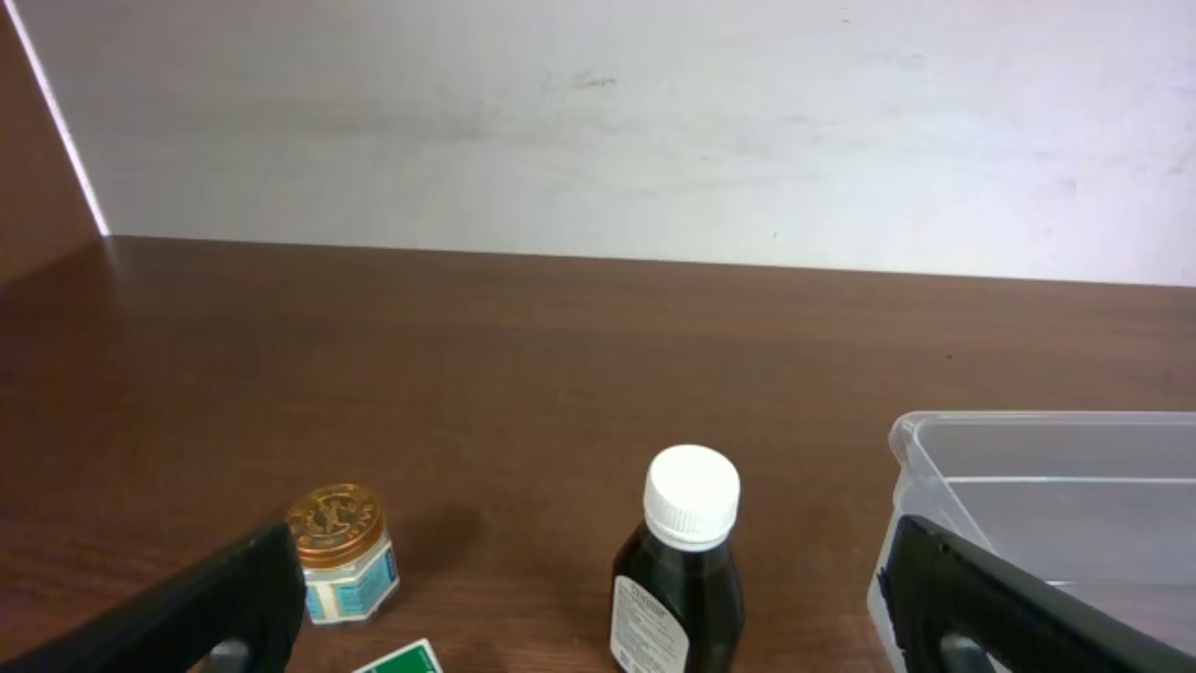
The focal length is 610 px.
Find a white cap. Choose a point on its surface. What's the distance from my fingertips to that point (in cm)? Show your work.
Where the fingertips would meet: at (594, 552), depth ~ 9.5 cm
White cap: at (692, 492), depth ~ 18.6 cm
Ahead = object depth - fingertip depth = 18.6 - 9.5 = 9.1 cm
Right of the fingertips ~ 2.9 cm
Down from the fingertips ~ 1.4 cm
Distance = sqrt(ahead**2 + right**2 + down**2) = sqrt(9.1**2 + 2.9**2 + 1.4**2) = 9.7 cm
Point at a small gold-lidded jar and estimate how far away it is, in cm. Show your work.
Pixel: (333, 520)
Opposite edges: (328, 487), (359, 620)
Size in the image = sqrt((359 - 328)**2 + (620 - 487)**2) = 137 px
Real size ~ 5.8 cm
Depth = focal length * real size / size in the image = 610 * 5.8 / 137 = 25.8 cm
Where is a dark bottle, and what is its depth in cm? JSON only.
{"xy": [679, 599], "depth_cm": 20.1}
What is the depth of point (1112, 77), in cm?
52.8
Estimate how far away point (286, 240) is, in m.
0.645
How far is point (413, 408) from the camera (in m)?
0.403
